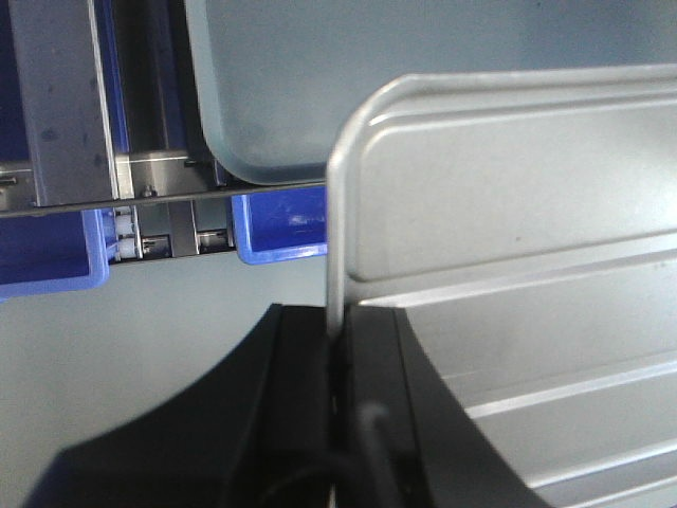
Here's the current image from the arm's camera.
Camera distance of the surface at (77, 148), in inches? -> 10.1 in or so.
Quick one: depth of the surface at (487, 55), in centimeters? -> About 31.3 cm from the camera.
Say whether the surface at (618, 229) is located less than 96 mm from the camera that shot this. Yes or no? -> no
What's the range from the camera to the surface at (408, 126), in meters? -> About 0.131 m from the camera.
